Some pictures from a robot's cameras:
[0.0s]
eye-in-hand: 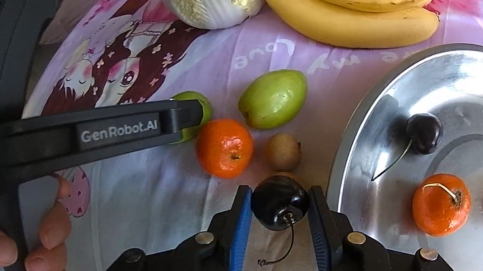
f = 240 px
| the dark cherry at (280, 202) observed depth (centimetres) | 11 |
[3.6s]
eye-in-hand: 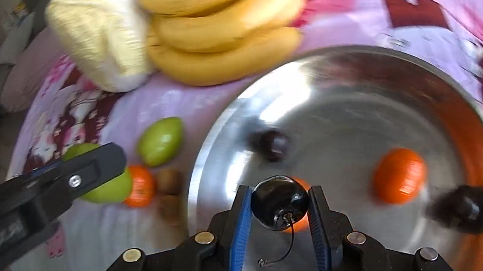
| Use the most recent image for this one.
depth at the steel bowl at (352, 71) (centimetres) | 19 |
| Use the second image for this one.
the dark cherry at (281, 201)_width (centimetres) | 3 |
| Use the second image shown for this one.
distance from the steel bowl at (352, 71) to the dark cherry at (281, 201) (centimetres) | 13 |
